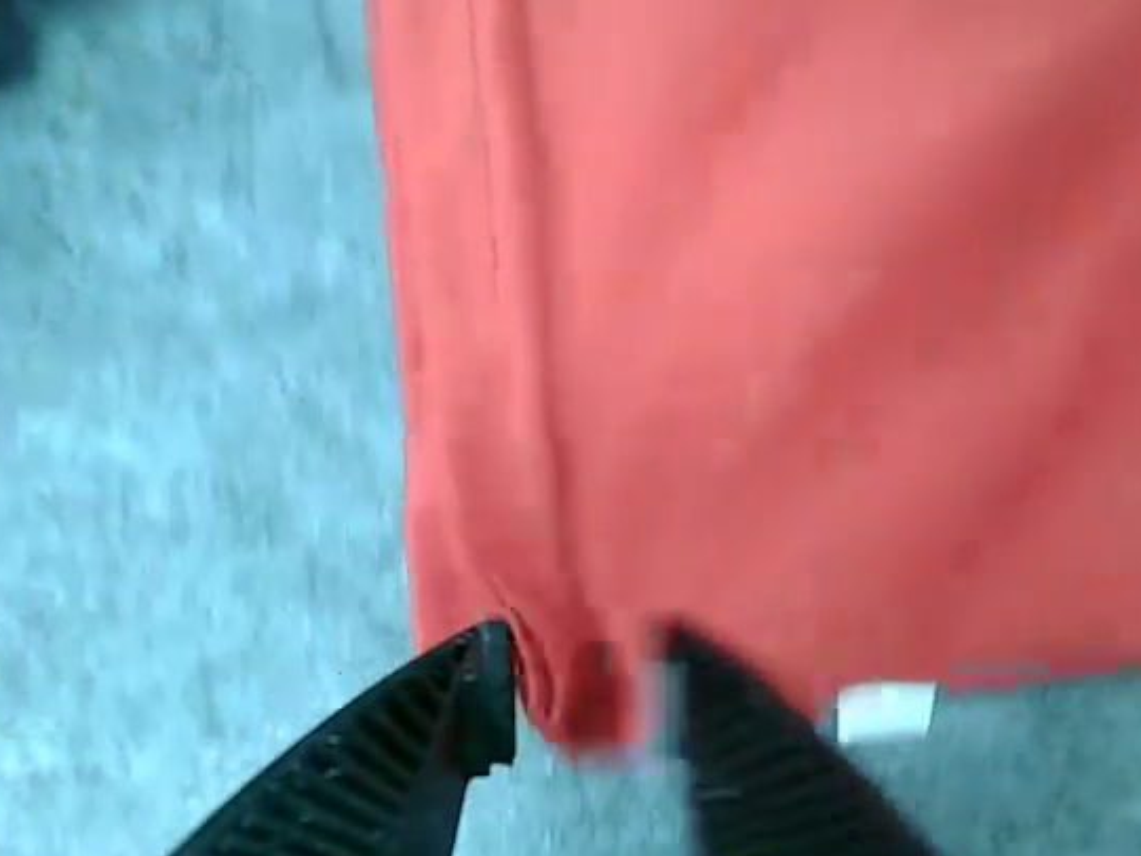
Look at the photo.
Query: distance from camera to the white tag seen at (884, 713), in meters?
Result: 0.16 meters, roughly.
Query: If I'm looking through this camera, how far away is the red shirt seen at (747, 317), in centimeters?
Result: 15 centimeters, roughly.
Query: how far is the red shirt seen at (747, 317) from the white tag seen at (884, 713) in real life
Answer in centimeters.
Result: I'd say 7 centimeters.
